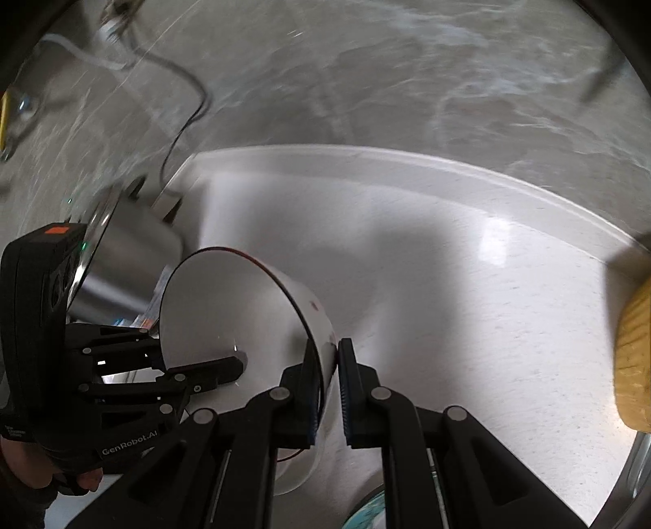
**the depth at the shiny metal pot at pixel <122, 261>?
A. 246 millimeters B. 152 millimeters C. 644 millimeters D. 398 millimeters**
A. 246 millimeters

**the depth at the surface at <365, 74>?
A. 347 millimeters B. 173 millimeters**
B. 173 millimeters

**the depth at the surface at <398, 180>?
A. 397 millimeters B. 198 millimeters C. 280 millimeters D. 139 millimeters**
C. 280 millimeters

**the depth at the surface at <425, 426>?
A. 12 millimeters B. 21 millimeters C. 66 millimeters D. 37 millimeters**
C. 66 millimeters

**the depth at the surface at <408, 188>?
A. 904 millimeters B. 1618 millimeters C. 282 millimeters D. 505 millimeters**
C. 282 millimeters

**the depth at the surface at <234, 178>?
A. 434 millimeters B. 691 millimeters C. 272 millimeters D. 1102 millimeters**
A. 434 millimeters

